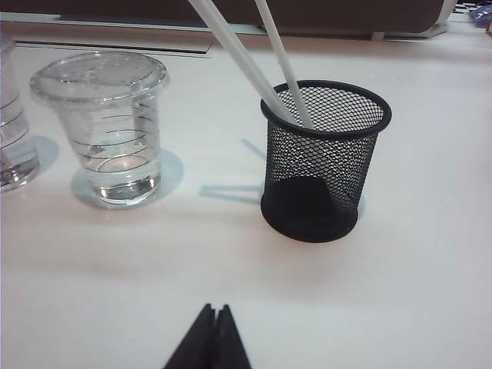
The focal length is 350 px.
**After going 9 centimeters forward, am I still short of the straw near 237,58? True or false?**
True.

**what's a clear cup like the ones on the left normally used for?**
it's normally used for holding drinks.

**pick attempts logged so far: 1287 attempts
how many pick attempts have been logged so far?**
1287 attempts

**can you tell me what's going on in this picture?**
a dark gripper tip points at a pale tabletop with clear cups on the left and a black holder with two long white sticks in it.

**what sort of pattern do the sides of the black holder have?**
a fine open mesh

**In the eye-in-hand camera, how far vertically is the straw near 237,58 from the gripper's approach line, in centimeters? Roughly is fine. Number only. Count down as positive.**
-3

